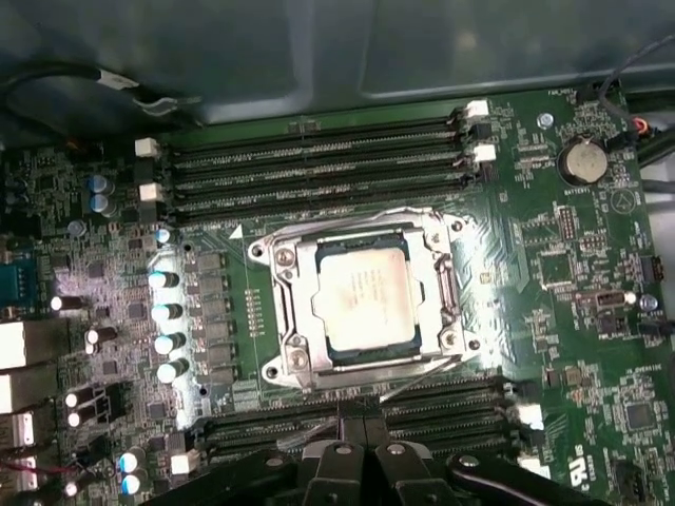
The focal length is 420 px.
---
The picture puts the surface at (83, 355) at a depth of 18.8 centimeters.
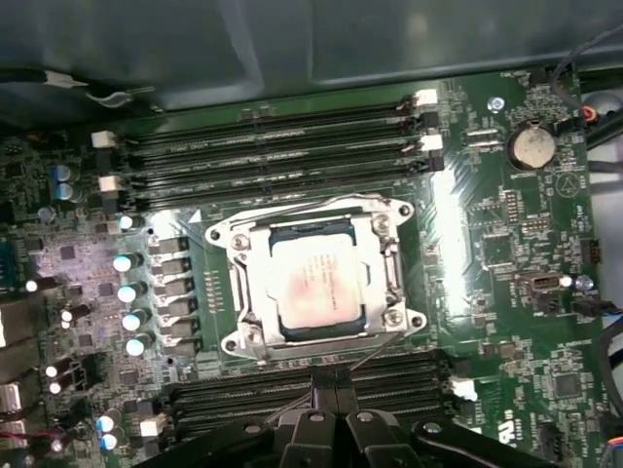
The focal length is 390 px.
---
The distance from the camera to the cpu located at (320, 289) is 18.6 centimeters.
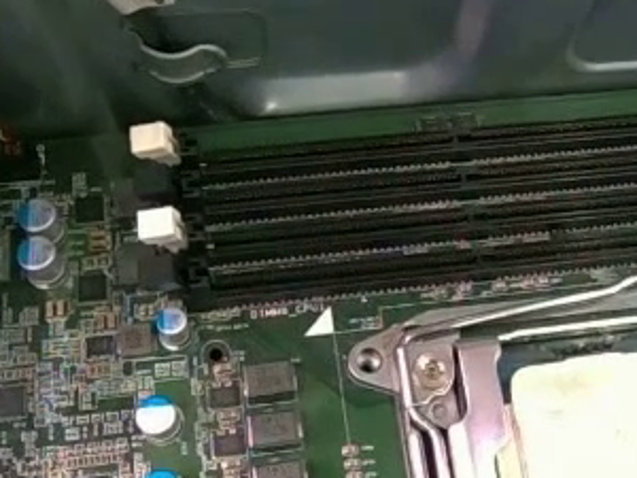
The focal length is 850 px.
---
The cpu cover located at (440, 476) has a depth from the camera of 16.7 centimeters.
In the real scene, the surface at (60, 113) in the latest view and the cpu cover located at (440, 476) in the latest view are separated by 11.6 centimeters, point to point.
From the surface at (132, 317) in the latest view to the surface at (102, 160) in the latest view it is 4.0 centimeters.
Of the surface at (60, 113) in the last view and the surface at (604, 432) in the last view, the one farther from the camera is the surface at (60, 113) in the last view.
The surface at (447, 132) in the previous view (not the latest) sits 19.1 centimeters from the camera.
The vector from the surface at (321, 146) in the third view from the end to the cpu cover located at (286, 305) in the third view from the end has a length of 7.7 centimeters.
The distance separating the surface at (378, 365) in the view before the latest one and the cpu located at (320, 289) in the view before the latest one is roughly 4.9 centimeters.
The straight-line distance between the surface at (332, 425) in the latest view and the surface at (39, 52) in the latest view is 9.7 centimeters.
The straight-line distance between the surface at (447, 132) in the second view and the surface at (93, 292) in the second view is 19.4 centimeters.
